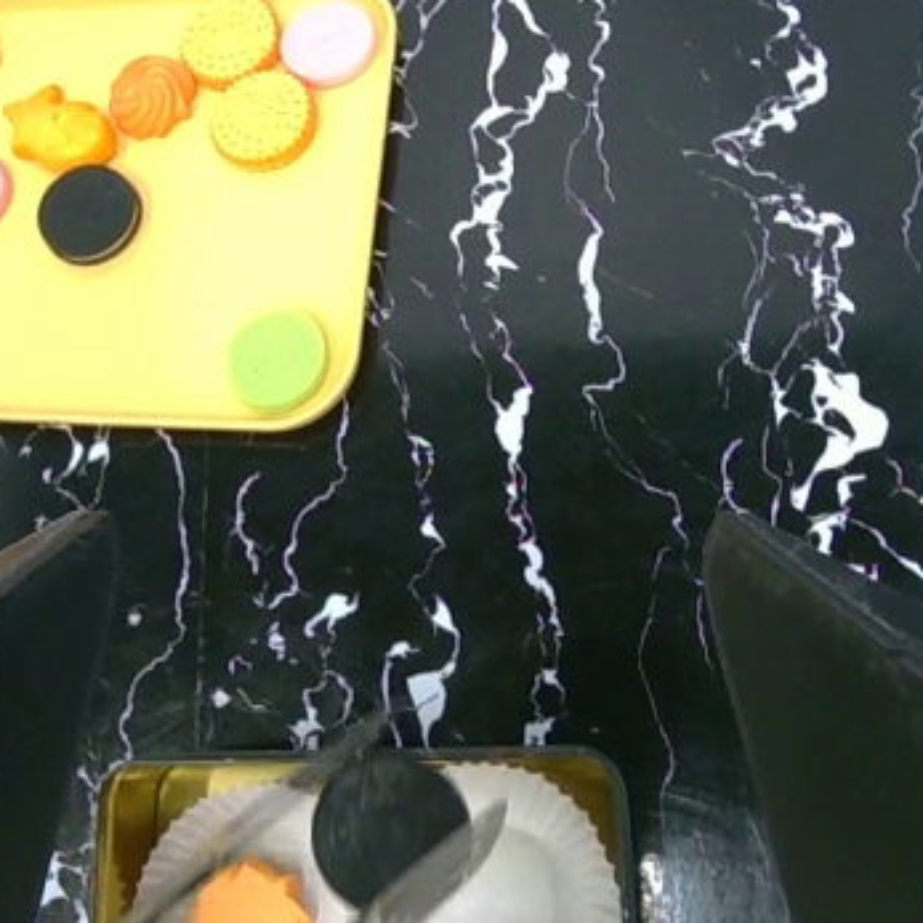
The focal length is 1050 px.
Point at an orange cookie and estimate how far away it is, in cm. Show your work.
Location: (227, 41)
Opposite edges: (183, 60), (271, 16)
Size in the image = sqrt((271 - 183)^2 + (60 - 16)^2) = 98 px
True size: about 4.6 cm
Distance from the camera = focal length * true size / size in the image = 1050 * 4.6 / 98 = 49.3 cm
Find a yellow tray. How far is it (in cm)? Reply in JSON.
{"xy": [19, 333], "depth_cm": 46.2}
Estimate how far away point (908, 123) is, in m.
0.42
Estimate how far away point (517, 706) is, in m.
0.38
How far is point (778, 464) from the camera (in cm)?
38.9
